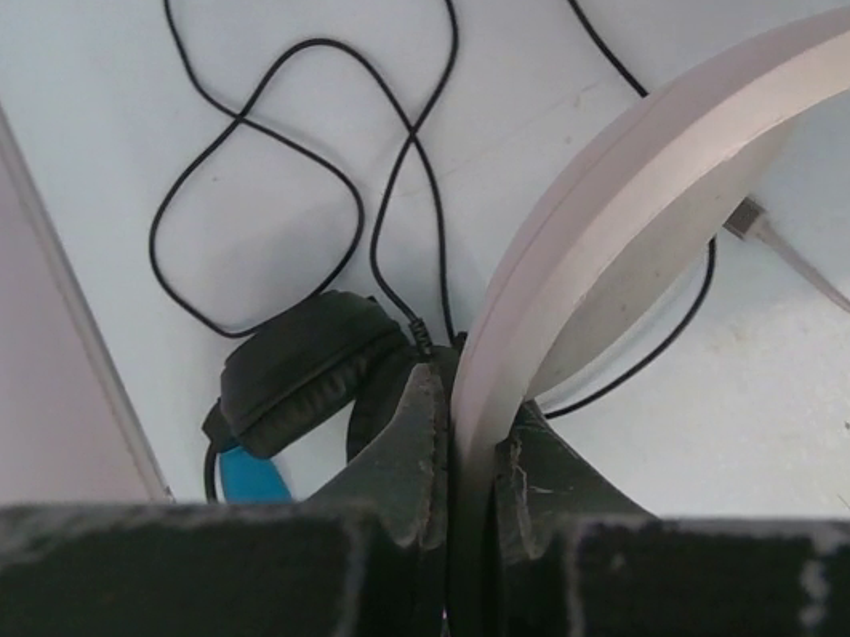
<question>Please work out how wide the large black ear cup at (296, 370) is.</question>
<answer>56 millimetres</answer>
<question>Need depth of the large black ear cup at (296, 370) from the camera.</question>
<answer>321 millimetres</answer>
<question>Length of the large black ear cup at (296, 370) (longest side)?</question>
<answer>91 millimetres</answer>
